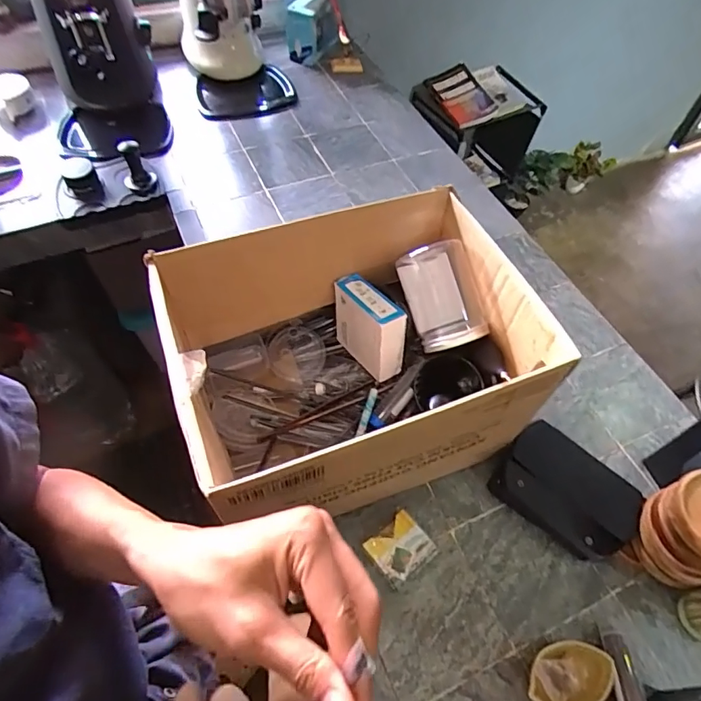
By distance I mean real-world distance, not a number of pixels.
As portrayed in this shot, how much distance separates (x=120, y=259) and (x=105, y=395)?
47.0 centimetres

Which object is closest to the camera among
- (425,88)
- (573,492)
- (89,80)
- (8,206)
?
(573,492)

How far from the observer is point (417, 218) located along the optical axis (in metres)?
0.67

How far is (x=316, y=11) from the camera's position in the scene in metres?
1.35

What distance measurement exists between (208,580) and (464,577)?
1.521 ft

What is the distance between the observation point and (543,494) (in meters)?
0.65

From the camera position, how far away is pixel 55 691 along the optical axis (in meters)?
0.34

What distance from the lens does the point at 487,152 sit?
7.413ft

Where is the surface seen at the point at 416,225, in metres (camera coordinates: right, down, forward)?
(0.092, -0.173, 0.677)

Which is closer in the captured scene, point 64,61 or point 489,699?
point 489,699

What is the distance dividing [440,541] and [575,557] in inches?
6.99

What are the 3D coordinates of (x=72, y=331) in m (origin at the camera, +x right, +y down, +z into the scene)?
(-0.839, -0.056, 1.468)

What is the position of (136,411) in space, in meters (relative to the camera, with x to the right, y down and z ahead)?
(-0.754, 0.216, 1.715)

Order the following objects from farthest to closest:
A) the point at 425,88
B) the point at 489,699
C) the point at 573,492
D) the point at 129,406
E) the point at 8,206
1. the point at 425,88
2. the point at 129,406
3. the point at 8,206
4. the point at 573,492
5. the point at 489,699

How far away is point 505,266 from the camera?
593 millimetres

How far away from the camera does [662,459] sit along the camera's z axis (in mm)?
675

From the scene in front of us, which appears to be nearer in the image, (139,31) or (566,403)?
(566,403)

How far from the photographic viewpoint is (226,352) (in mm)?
710

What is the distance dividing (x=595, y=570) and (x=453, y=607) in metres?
0.20

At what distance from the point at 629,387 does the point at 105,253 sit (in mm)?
1328

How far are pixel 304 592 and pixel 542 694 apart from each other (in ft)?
1.47

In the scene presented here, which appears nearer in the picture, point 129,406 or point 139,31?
point 139,31

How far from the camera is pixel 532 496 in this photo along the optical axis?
25.47 inches
